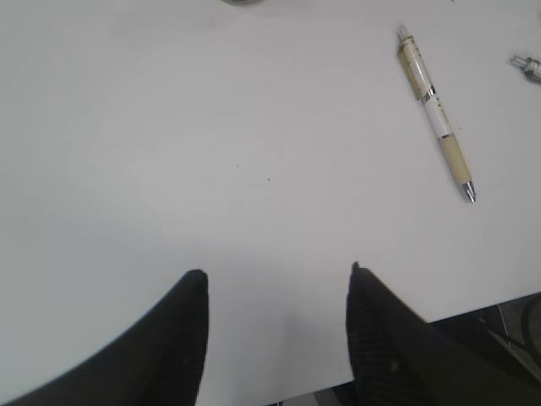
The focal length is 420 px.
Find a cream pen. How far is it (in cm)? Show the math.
Pixel: (434, 110)
Edge pixels: (398, 30), (472, 202)
Apparent size = √((472 - 398)² + (202 - 30)²) = 187 px
Physical size ≈ 14.8 cm
Distance from the camera = focal length × physical size / apparent size = 420 × 14.8 / 187 = 33.2 cm
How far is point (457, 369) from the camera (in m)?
0.071
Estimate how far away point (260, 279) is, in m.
0.307
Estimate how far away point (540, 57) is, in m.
0.345
